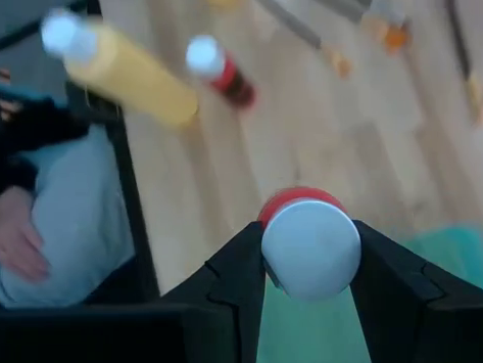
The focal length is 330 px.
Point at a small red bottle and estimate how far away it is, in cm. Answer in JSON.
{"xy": [211, 64], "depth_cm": 27.2}
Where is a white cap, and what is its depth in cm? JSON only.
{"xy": [68, 35], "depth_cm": 22.5}
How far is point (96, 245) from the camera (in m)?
0.498
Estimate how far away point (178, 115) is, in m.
0.354
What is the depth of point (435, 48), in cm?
32.1
